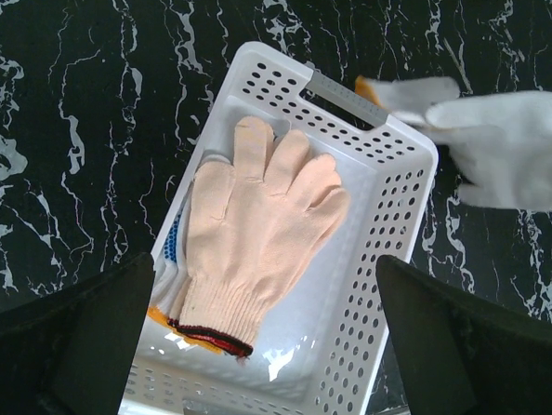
camera range to the point at column 52, row 5 ... 32.5 centimetres
the basket at column 399, row 242 vs the point at column 533, row 327 depth delta ... 26.9 centimetres
the point at column 533, row 327 / the basket at column 399, row 242 distance ... 27.6 centimetres
measured depth of the point at column 444, row 353 ... 9.3 centimetres
depth of the point at column 256, row 239 ... 33.4 centimetres
camera depth of the point at column 14, row 269 ... 29.5 centimetres
sensor-to-point at column 63, row 63 distance ... 32.3 centimetres
viewer distance to the point at column 55, row 260 ... 30.5 centimetres
